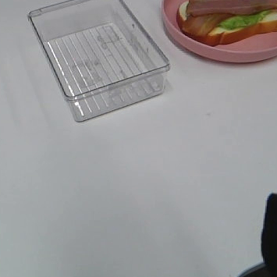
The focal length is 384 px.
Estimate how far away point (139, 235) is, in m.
0.374
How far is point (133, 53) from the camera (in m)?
0.550
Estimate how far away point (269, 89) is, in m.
0.492
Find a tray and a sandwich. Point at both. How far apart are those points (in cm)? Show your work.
Tray: at (98, 54), depth ≈ 55.3 cm
Sandwich: at (231, 10), depth ≈ 54.7 cm
Offset across the image ≈ 19.7 cm
Depth offset = 55.3 - 54.7 = 0.6 cm
Total distance = √(offset across the image² + depth offset²) = √(19.7² + 0.6²) = 19.7 cm
